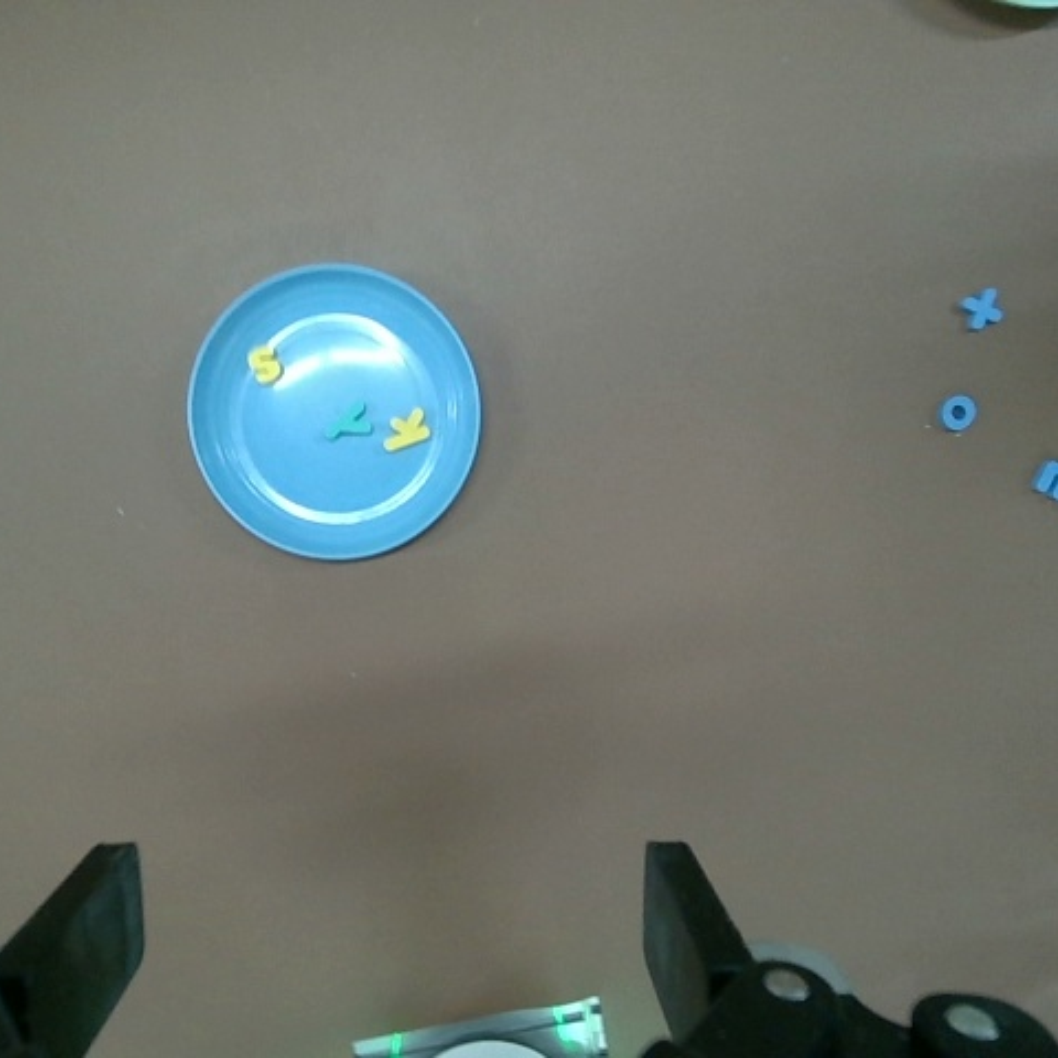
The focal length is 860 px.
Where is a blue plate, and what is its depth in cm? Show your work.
Position in the image: (333, 386)
Edges: (333, 265), (333, 558)
Size in the image = 558 - 265 = 293 px
Physical size ~ 19.8 cm
Depth = focal length * physical size / size in the image = 860 * 19.8 / 293 = 58.1 cm
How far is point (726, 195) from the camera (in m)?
0.595
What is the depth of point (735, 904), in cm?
66.2
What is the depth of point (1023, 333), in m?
0.617
